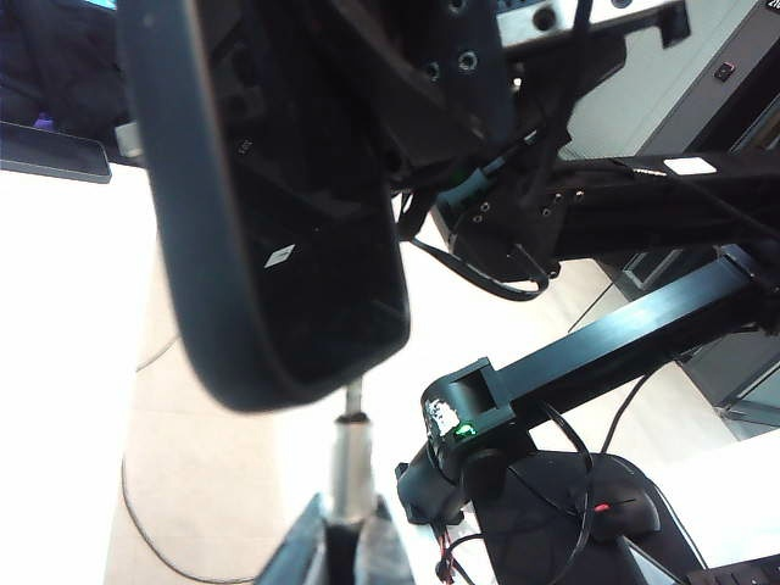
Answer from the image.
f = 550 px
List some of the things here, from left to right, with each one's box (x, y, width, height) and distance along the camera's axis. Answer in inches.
- black smartphone: [0, 122, 112, 62], 23.2 in
- black smartphone: [119, 0, 291, 411], 3.3 in

